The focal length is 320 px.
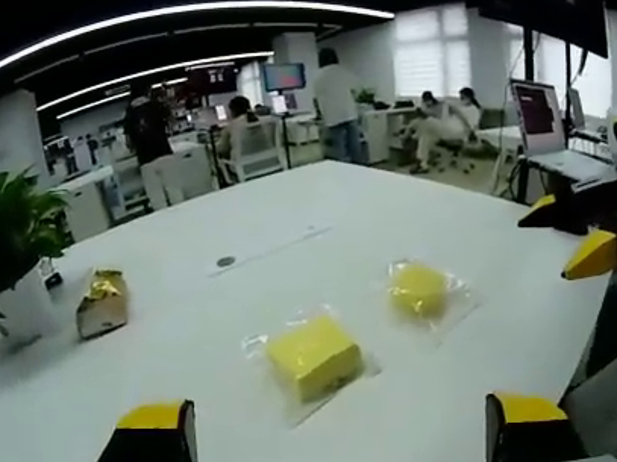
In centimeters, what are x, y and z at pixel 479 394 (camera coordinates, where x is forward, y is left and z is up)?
(27.7, -18.2, -17.6)

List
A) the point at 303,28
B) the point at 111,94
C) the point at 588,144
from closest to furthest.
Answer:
1. the point at 588,144
2. the point at 111,94
3. the point at 303,28

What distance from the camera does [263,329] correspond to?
0.441 meters

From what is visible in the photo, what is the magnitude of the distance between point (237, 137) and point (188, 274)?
247.9 cm

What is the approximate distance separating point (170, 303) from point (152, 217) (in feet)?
2.021

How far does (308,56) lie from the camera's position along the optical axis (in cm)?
628.4

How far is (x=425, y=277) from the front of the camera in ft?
1.428

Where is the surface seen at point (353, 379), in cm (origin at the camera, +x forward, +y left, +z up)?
(33.5, -4.9, -16.8)

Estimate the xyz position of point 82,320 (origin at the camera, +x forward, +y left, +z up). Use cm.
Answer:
(44.0, 39.6, -14.3)

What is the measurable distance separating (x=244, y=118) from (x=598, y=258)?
3.042 metres

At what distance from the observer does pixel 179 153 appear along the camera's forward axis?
2.960m

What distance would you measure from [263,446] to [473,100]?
4.315 meters

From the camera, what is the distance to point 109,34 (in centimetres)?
355.0

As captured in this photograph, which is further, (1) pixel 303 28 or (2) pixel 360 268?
(1) pixel 303 28

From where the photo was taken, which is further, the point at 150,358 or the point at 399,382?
the point at 150,358

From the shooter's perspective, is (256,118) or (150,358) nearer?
(150,358)

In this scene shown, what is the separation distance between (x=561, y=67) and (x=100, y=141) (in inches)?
286.06

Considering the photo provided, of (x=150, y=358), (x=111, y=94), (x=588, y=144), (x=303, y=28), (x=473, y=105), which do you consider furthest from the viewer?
(x=303, y=28)

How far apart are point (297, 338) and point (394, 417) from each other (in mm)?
142

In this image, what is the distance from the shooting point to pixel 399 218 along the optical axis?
730mm

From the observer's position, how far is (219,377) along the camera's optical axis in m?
0.361

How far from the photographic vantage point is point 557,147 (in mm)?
820

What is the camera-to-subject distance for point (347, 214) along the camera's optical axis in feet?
2.603
